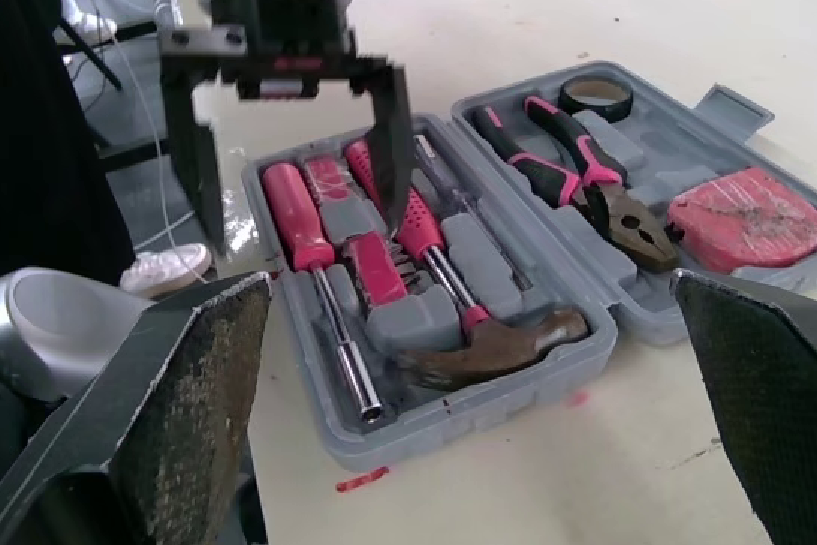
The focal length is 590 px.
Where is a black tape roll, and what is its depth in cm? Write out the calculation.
Pixel: (603, 96)
Opposite edges: (560, 90), (632, 104)
Apparent span = √((632 − 560)² + (104 − 90)²) = 73 px
Actual span ≈ 4.3 cm
Distance = focal length × actual span / apparent span = 590 × 4.3 / 73 = 34.8 cm
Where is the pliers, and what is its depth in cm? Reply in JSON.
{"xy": [593, 187], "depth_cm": 28.7}
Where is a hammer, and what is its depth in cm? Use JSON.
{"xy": [500, 351], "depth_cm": 22.4}
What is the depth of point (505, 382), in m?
0.214
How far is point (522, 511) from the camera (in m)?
0.197
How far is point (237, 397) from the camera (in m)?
0.083
